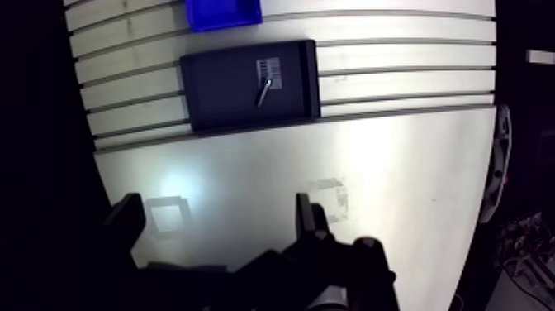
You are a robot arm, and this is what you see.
Question: How long do you think the dark tray is? Use inches. Round it. Just the number.
Answer: 8

Question: Depth estimate for the blue bin, please. Use inches. Round it. Just the number.
Answer: 18

